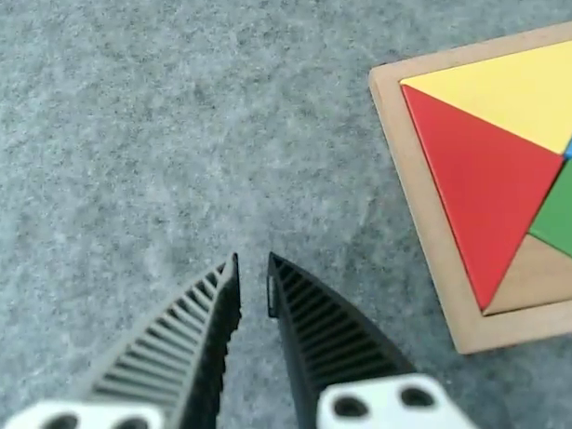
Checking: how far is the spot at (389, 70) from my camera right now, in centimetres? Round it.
19 centimetres from the camera.
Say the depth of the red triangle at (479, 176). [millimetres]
The camera is 163 millimetres from the red triangle at (479, 176).
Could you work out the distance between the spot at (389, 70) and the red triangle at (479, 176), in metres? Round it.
Straight line: 0.06 metres.
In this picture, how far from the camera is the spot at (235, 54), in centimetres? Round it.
It's 21 centimetres away.
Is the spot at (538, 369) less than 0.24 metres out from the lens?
Yes.
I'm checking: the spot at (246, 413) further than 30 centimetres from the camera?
No.
